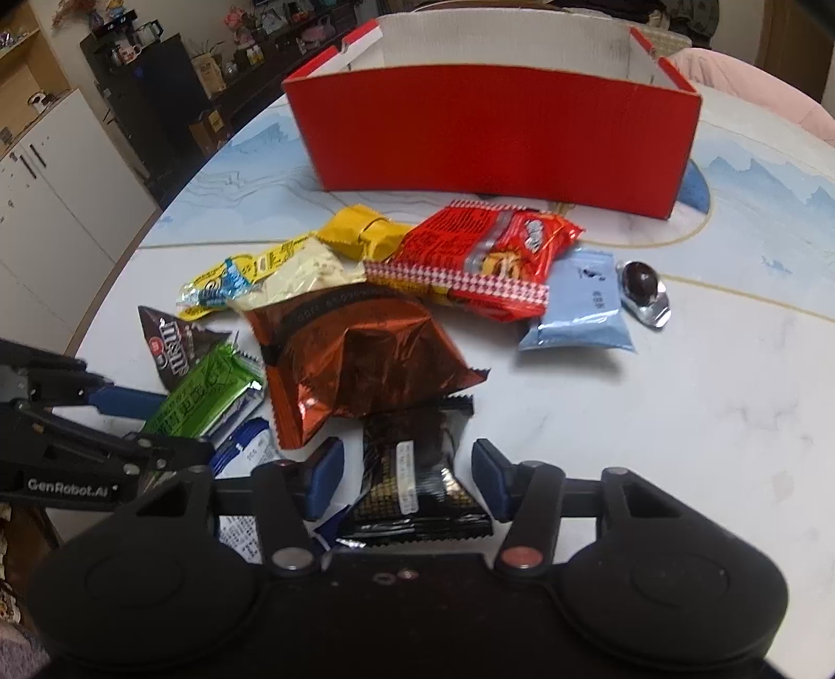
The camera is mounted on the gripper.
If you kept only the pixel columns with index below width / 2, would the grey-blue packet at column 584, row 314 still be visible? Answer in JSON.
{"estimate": "no"}
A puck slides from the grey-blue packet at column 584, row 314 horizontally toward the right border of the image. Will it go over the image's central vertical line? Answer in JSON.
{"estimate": "no"}
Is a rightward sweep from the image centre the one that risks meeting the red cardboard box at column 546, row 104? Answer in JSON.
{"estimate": "yes"}
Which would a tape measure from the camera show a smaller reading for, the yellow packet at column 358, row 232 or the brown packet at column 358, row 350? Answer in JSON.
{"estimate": "the brown packet"}
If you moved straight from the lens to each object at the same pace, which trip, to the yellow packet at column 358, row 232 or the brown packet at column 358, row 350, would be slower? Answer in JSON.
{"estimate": "the yellow packet"}
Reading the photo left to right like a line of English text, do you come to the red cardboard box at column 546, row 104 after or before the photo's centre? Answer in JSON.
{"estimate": "after"}
